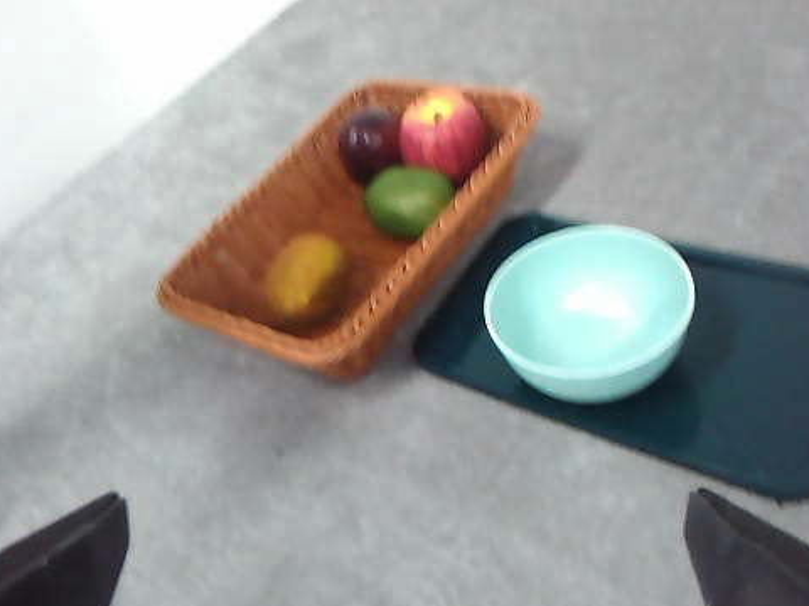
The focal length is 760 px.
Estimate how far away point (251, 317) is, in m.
0.594
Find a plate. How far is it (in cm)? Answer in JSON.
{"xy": [798, 369], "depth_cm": 44.0}
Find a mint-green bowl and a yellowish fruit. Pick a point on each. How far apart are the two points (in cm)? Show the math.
Mint-green bowl: at (590, 312), depth ~ 49.7 cm
Yellowish fruit: at (305, 276), depth ~ 54.2 cm
Offset in the image plane ~ 19.4 cm
Depth offset = 54.2 - 49.7 = 4.5 cm
Straight-line distance = sqrt(offset in the image plane**2 + depth offset**2) = sqrt(19.4**2 + 4.5**2) = 19.9 cm
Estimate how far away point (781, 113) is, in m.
0.597
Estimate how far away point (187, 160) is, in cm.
80.4
